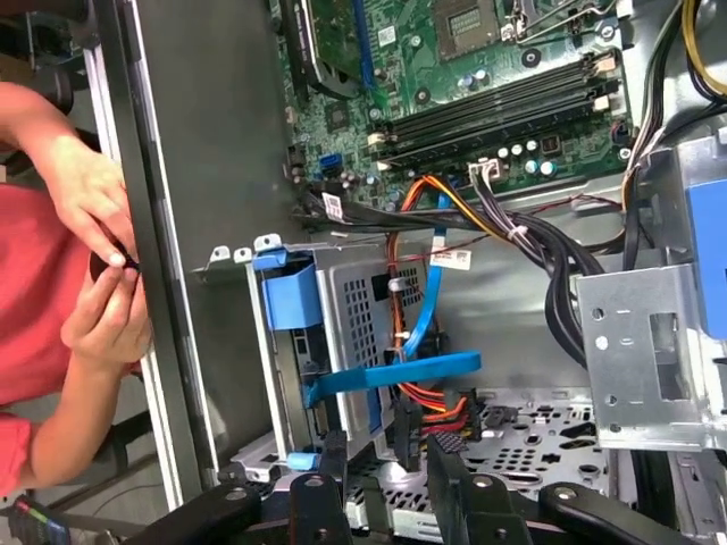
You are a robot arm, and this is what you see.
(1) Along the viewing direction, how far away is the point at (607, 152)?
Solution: approx. 27.3 centimetres
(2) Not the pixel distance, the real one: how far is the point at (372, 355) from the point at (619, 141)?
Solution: approx. 19.2 centimetres
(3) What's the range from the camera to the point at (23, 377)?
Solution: approx. 63.5 centimetres
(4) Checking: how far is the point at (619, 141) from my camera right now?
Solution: approx. 26.2 centimetres
